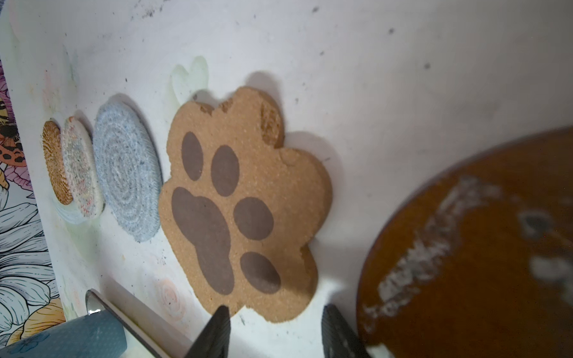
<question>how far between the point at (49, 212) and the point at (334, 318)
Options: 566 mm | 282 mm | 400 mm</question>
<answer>566 mm</answer>
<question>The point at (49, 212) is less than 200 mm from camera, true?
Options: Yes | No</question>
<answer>No</answer>
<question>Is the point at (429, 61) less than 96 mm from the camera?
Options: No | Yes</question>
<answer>Yes</answer>
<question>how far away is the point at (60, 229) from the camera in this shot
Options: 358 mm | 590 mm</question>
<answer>358 mm</answer>
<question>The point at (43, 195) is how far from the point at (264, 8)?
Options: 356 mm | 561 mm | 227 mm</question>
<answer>561 mm</answer>
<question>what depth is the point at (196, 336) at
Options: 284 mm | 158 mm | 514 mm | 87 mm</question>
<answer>158 mm</answer>
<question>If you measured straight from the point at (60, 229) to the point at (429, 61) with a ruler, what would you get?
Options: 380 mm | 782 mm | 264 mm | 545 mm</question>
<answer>545 mm</answer>
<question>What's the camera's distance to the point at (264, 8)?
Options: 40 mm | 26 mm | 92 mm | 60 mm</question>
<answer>92 mm</answer>
